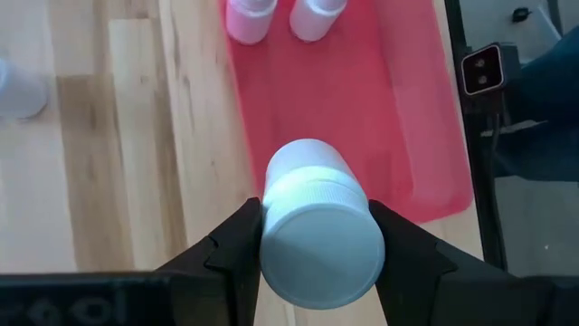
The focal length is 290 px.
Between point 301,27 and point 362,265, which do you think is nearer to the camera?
point 362,265

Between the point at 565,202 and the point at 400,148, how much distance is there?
1.793 metres

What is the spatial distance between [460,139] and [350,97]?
111 millimetres

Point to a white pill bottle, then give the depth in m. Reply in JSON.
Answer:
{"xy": [317, 239], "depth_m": 0.082}

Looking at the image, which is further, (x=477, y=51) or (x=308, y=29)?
(x=477, y=51)

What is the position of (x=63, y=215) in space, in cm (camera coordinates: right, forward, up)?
(-18.6, 23.7, -4.1)

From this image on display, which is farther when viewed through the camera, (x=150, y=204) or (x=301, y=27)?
(x=301, y=27)

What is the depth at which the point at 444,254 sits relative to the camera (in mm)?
67

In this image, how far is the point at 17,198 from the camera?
0.756 feet

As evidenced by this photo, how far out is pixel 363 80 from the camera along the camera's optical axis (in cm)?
31.0

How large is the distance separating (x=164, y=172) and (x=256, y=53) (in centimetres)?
14.1

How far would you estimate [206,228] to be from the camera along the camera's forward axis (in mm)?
264

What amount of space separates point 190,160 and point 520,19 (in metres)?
2.003

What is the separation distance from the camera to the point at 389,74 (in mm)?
318

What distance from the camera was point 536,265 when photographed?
1440 mm

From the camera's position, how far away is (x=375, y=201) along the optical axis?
0.347 feet

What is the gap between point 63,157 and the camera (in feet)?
0.788

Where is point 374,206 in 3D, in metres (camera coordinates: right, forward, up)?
(0.029, 0.100, -0.014)
